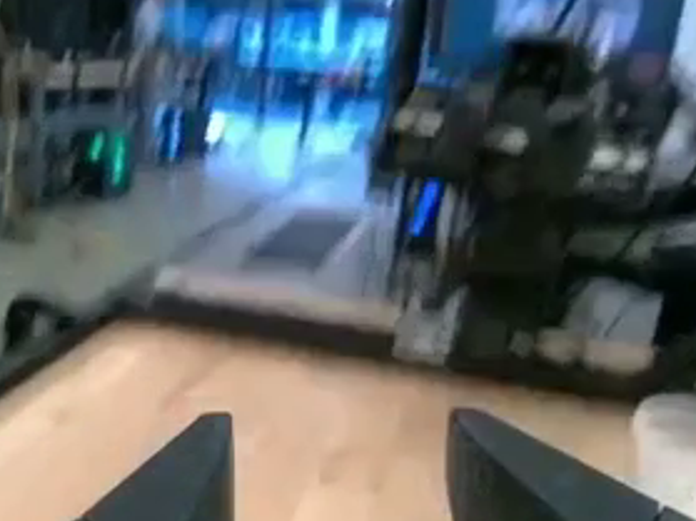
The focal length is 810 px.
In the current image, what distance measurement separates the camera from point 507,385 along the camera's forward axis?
75.4 centimetres

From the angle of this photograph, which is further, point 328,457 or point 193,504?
point 328,457

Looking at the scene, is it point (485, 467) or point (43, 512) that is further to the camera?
point (43, 512)

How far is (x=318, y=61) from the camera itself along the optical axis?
17.608ft

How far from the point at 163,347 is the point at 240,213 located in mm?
4695

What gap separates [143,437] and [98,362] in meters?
0.144

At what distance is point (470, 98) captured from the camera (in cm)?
55.7

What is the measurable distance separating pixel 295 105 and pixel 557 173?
501.8cm

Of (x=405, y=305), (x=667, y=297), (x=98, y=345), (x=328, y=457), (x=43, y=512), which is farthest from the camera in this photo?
(x=667, y=297)

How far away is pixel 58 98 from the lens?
5.032 meters

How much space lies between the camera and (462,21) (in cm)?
121.9

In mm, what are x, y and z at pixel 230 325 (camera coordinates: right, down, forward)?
(-118, 64, 792)

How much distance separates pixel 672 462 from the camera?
56.7 centimetres

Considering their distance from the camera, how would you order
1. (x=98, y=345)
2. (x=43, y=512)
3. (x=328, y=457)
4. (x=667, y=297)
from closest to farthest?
(x=43, y=512), (x=328, y=457), (x=98, y=345), (x=667, y=297)

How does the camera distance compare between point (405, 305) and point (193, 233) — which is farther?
point (193, 233)

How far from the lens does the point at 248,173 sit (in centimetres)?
551.8

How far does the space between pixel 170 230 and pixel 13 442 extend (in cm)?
439.7

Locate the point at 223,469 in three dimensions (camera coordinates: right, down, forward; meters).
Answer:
(-0.014, 0.023, 0.087)

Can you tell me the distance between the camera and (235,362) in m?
0.731

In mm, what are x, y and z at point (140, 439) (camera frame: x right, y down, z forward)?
(-150, 130, 566)

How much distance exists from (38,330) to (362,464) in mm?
338

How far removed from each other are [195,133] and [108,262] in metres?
1.631

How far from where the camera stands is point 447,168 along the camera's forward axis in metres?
0.582
